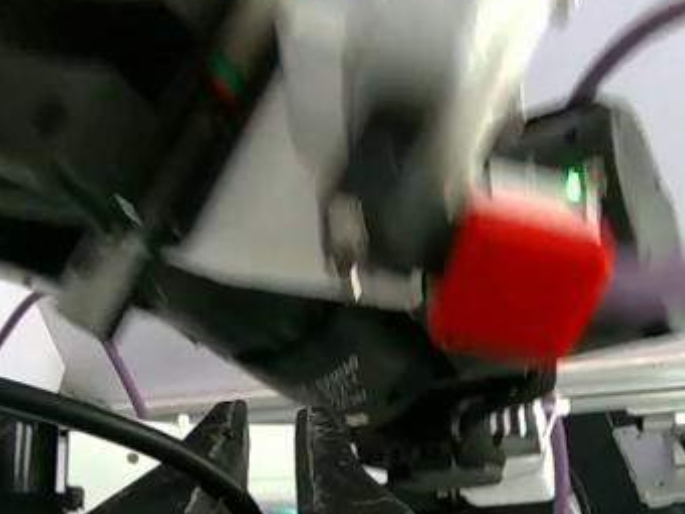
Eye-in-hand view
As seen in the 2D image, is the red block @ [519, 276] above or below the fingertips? above
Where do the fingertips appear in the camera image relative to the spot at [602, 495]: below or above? above
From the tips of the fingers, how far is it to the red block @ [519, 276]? 6.7 centimetres
